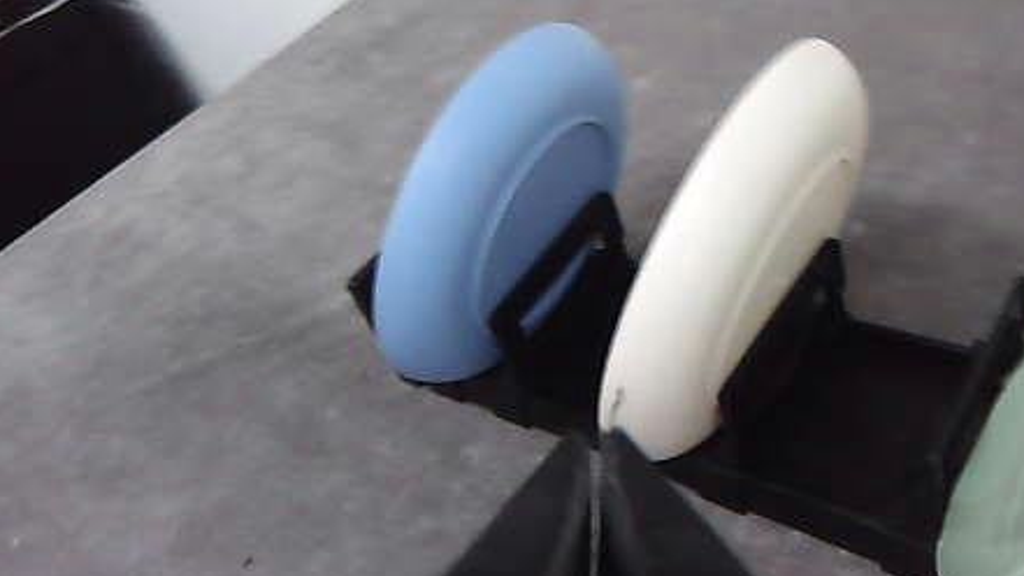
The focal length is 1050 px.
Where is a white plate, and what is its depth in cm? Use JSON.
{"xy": [765, 193], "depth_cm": 37.0}
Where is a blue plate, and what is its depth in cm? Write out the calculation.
Pixel: (521, 147)
Edges: (388, 359), (598, 44)
Apparent size = √((598 - 388)² + (359 - 44)²) = 379 px
Physical size ≈ 18.5 cm
Depth = focal length × physical size / apparent size = 1050 × 18.5 / 379 = 51.3 cm
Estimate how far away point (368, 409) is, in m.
0.604
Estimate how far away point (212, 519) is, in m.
0.570
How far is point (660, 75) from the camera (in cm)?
79.6
